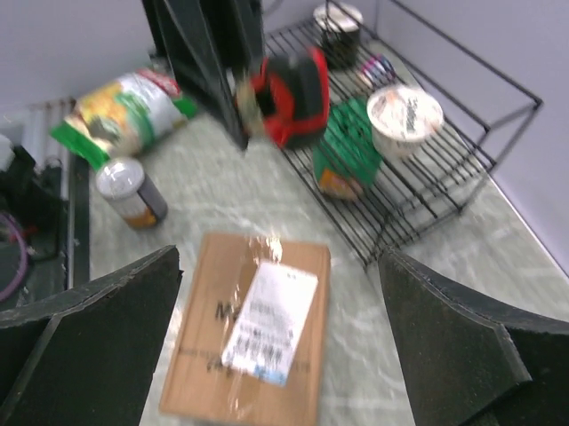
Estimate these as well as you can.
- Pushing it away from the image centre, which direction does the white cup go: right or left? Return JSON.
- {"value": "right"}
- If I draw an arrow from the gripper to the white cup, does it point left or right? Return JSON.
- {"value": "right"}
